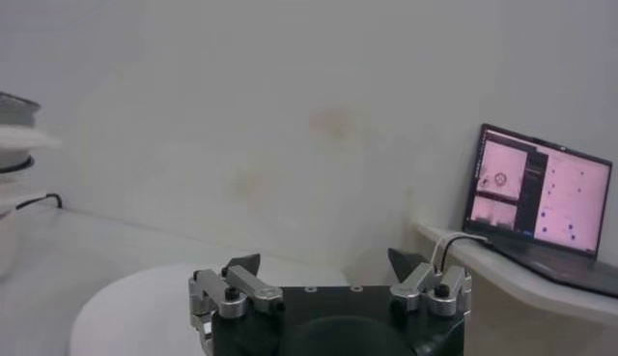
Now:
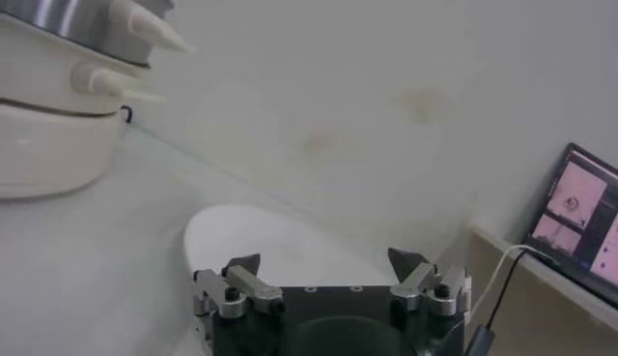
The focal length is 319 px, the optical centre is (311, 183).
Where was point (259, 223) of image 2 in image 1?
[182, 279]
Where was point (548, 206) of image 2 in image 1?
[478, 187]
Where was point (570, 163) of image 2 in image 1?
[488, 143]
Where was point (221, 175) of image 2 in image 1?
[158, 236]
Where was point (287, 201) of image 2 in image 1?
[231, 244]
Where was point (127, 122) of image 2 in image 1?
[59, 207]
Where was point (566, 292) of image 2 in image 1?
[484, 272]
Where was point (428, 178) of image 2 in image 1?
[359, 189]
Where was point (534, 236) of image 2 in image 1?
[473, 218]
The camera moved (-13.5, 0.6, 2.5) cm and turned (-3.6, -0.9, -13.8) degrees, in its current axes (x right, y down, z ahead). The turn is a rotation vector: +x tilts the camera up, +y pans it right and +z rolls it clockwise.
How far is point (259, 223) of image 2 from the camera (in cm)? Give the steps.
Same point in image 1: (182, 279)
Lens distortion: small
With the camera's turn undone = (182, 279) rotated by (3.6, 0.9, 13.8) degrees = (173, 225)
Disparity in x = 173 - 259 = -86 px
Pixels from centre = 173 - 311 = -138 px
Depth = (focal length × move right - pixels from centre × move ahead) / disparity = (319 × (-13.5) - (-138) × 2.5) / (-86) = (-4306.5 - (-345)) / (-86) = -3961.5 / (-86) = 46.1 cm
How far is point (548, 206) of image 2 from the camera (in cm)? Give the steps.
Same point in image 1: (478, 187)
Lens distortion: small
With the camera's turn undone = (478, 187) rotated by (3.6, 0.9, 13.8) degrees = (480, 208)
Disparity in x = 480 - 548 = -68 px
Pixels from centre = 480 - 311 = 169 px
Depth = (focal length × move right - pixels from centre × move ahead) / disparity = (319 × (-13.5) - 169 × 2.5) / (-68) = (-4306.5 - 422.5) / (-68) = -4729 / (-68) = 69.5 cm
